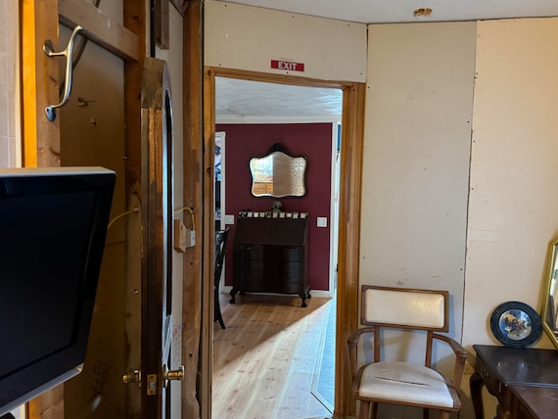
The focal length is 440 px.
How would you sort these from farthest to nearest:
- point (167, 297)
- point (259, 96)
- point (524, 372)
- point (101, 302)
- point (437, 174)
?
1. point (259, 96)
2. point (437, 174)
3. point (524, 372)
4. point (101, 302)
5. point (167, 297)

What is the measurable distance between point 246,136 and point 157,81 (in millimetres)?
4704

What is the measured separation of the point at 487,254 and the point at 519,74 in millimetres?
1005

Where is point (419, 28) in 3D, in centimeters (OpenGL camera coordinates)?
(79, 101, -246)

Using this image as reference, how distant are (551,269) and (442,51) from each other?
135 centimetres

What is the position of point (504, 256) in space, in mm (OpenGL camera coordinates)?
(1280, -270, -2461)

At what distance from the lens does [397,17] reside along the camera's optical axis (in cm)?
238

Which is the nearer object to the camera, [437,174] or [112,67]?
[112,67]

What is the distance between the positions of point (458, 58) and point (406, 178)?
0.72 metres

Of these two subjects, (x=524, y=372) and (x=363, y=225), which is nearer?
(x=524, y=372)

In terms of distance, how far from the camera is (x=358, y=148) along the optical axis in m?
2.56

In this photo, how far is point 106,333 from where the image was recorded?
153cm

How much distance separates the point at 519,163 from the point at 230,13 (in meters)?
1.77

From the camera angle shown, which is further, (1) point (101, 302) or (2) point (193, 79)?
(2) point (193, 79)

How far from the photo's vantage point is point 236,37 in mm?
2313

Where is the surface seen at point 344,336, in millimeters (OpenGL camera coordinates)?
(391, -762, -2615)

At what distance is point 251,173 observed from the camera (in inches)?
223

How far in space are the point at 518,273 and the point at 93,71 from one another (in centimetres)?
235

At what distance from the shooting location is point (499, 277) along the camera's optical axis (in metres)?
2.47

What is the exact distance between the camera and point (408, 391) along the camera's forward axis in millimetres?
2073

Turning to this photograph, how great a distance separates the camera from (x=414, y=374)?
87.6 inches

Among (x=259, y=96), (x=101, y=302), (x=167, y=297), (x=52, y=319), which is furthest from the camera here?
(x=259, y=96)

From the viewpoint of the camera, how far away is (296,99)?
14.3ft
